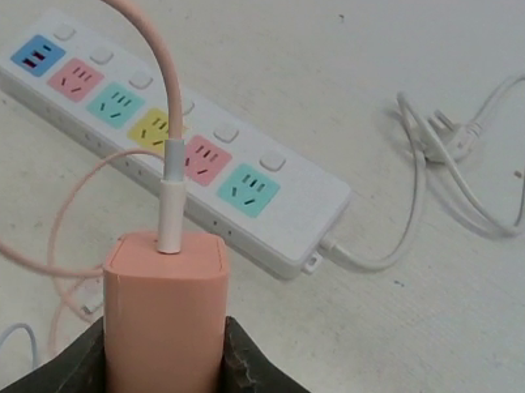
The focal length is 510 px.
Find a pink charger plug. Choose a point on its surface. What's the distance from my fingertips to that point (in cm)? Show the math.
Where the fingertips would meet: pixel (168, 329), depth ≈ 14.9 cm
Pink charger plug: pixel (165, 298), depth ≈ 10.5 cm
Ahead = object depth - fingertip depth = 10.5 - 14.9 = -4.4 cm
Right of the fingertips ≈ 0.1 cm
Down from the fingertips ≈ -1.1 cm
Total distance = √(ahead² + right² + down²) = √((-4.4)² + 0.1² + (-1.1)²) = 4.5 cm
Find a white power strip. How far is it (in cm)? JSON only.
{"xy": [255, 193], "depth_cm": 36.3}
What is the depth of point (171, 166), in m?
0.113
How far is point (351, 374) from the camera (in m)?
0.343
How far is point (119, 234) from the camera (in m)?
0.387
